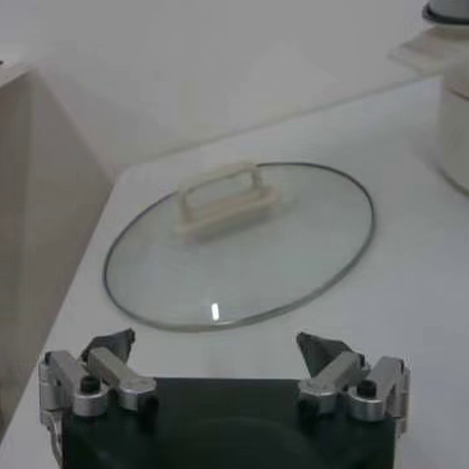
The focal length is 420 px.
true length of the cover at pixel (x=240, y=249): 274 millimeters
